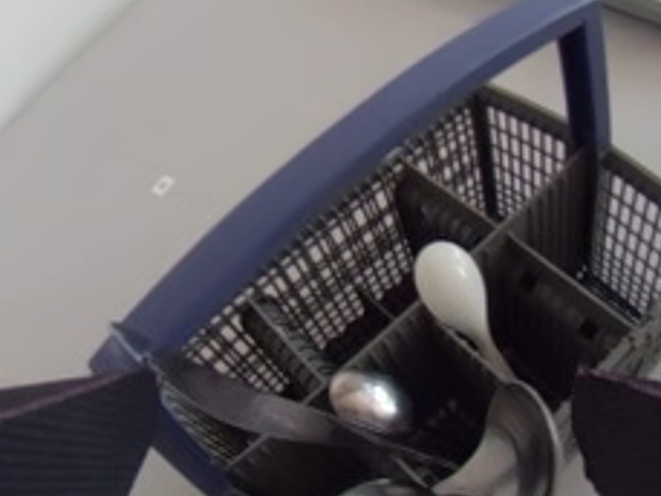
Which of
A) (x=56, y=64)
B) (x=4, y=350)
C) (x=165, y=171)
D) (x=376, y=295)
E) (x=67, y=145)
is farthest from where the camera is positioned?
(x=56, y=64)

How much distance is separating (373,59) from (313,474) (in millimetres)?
367

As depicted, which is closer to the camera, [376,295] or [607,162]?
[607,162]

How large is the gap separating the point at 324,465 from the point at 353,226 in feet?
0.38

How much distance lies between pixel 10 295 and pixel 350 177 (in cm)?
42.6

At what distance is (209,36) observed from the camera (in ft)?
2.05

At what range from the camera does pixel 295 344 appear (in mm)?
282

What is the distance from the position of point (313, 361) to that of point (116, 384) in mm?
188

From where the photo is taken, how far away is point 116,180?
0.54m

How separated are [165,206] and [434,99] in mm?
357

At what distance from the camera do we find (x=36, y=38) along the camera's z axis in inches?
25.69

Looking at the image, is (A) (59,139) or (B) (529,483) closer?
(B) (529,483)

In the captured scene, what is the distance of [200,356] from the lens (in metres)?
0.30

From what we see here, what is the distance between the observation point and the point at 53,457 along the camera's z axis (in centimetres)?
7.3

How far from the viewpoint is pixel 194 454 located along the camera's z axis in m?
0.22

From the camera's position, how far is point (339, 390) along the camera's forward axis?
0.810ft

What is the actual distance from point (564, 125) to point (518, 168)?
5.2cm

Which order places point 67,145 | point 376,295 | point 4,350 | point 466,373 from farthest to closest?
point 67,145 → point 4,350 → point 376,295 → point 466,373

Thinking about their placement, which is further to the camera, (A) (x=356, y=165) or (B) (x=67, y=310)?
(B) (x=67, y=310)

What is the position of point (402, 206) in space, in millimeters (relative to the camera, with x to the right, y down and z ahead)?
(36, -21, 328)

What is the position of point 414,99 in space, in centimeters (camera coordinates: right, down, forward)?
(2.4, -4.3, 18.3)

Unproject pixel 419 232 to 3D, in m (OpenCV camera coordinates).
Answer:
(0.045, -0.008, 0.329)

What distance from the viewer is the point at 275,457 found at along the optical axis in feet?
0.84
